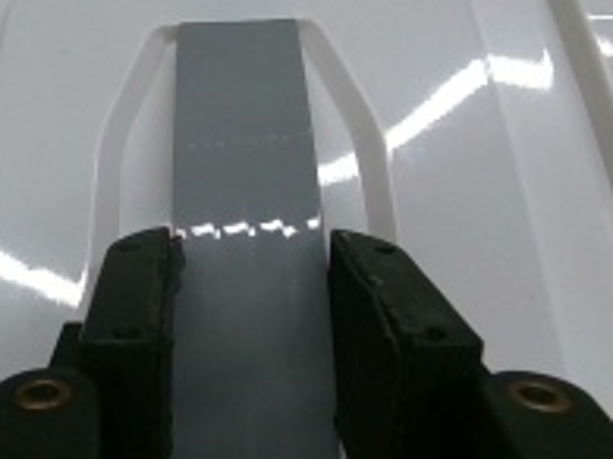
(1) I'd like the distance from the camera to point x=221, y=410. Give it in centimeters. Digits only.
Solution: 9.2
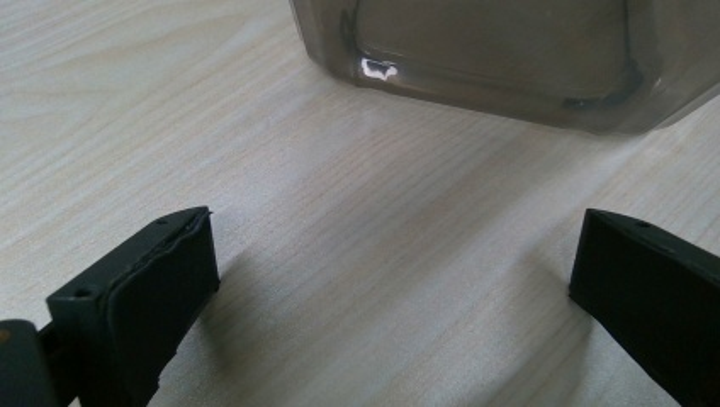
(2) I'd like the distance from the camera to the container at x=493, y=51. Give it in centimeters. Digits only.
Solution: 13.7
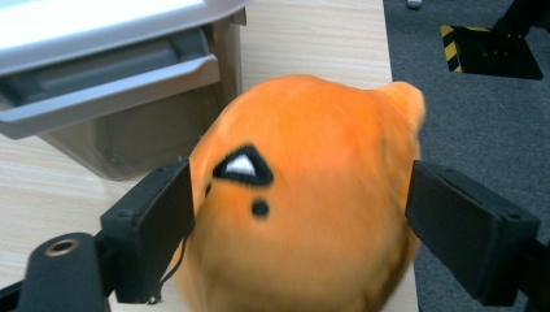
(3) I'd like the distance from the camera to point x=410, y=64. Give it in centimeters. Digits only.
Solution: 118.9
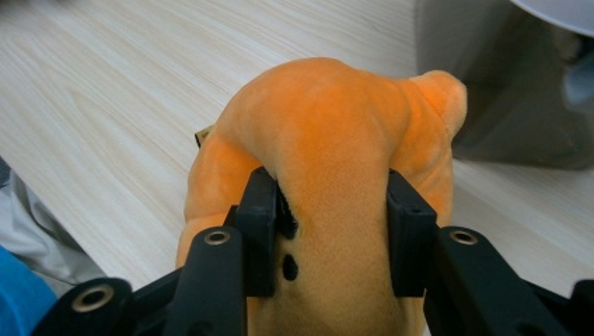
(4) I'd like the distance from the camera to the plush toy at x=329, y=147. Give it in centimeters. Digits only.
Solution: 7.7
